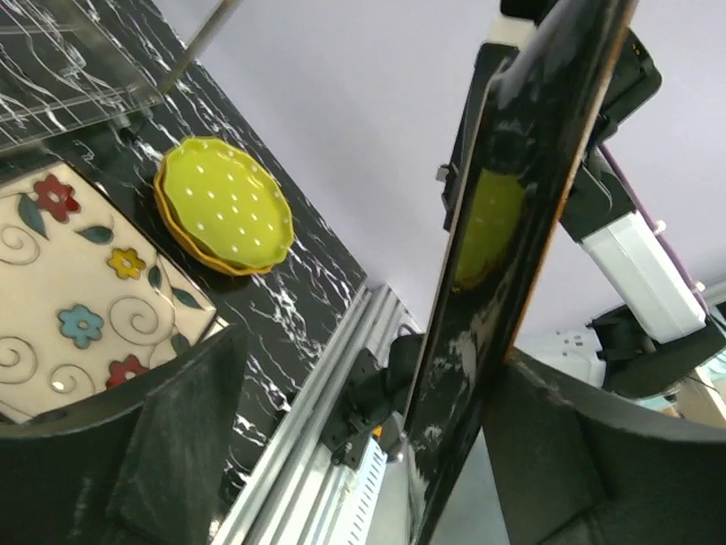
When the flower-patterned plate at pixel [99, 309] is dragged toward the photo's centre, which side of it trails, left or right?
Left
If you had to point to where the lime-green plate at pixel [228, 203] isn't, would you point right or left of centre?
Right
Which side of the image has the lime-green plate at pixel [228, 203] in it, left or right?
Left
